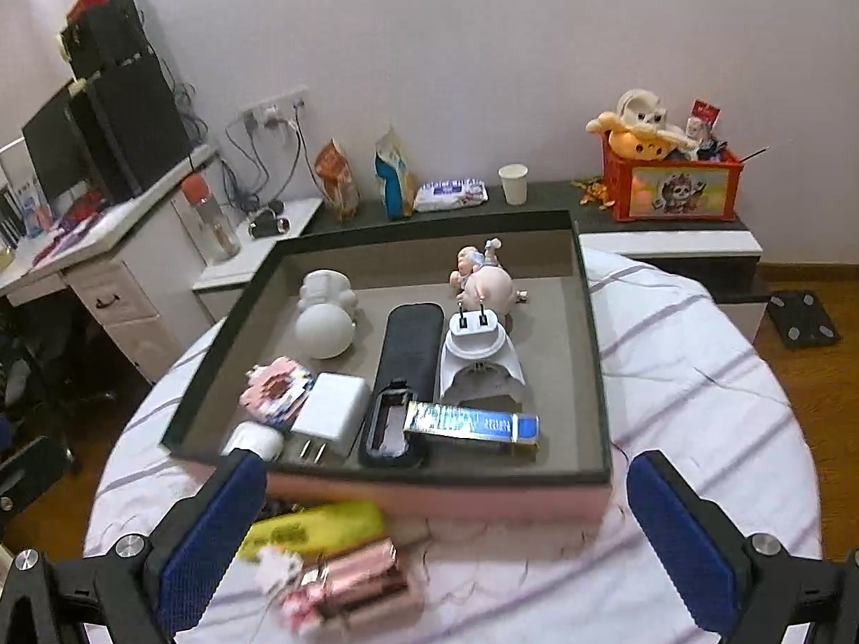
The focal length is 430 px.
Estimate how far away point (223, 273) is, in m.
1.077
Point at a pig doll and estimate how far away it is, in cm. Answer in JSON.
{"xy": [488, 282], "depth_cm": 30.7}
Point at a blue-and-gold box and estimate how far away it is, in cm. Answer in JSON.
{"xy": [473, 423], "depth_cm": 25.0}
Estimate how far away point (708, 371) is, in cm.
26.3
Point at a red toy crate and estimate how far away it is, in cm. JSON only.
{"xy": [673, 188], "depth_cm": 86.6}
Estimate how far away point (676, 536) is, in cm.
7.8
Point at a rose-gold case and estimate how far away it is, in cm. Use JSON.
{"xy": [361, 588], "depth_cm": 18.2}
